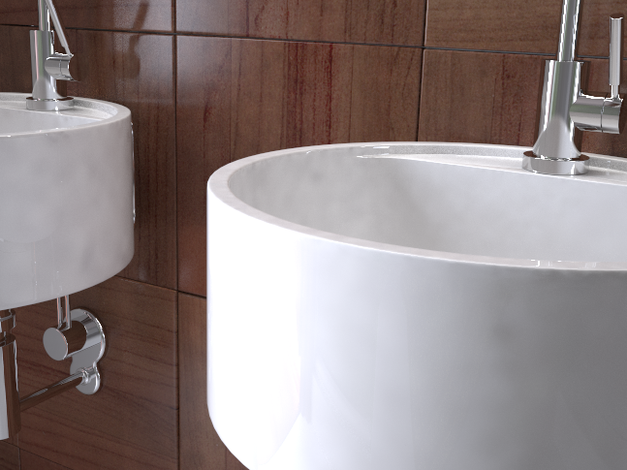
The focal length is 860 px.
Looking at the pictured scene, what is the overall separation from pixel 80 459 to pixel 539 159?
837mm

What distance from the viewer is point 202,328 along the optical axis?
42.5 inches

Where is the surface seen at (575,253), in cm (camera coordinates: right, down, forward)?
(22, 2, 73)

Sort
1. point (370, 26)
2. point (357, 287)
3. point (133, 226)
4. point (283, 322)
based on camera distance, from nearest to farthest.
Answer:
point (357, 287) → point (283, 322) → point (370, 26) → point (133, 226)

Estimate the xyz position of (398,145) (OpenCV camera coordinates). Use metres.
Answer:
(0.08, -0.08, 0.80)

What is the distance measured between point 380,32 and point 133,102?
0.35m

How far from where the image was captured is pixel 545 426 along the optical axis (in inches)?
17.7

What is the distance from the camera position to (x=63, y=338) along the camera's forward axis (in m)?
1.13

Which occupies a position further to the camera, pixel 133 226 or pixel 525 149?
pixel 133 226

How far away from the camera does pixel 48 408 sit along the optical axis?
1.27 metres

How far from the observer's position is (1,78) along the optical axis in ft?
3.86

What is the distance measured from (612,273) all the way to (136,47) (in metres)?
0.75

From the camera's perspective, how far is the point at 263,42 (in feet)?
3.11

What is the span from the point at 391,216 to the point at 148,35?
1.35 feet

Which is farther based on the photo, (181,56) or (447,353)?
(181,56)

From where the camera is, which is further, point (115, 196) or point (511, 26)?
point (115, 196)

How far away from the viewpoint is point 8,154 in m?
0.79

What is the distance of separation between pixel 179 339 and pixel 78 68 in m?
0.36

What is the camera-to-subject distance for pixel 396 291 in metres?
0.45

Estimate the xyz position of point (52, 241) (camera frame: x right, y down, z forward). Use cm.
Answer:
(-25, 1, 84)

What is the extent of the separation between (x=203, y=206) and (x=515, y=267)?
2.15 feet

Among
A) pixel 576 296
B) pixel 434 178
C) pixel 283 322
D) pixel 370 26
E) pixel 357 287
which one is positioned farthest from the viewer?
pixel 370 26

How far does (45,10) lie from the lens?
3.38 ft
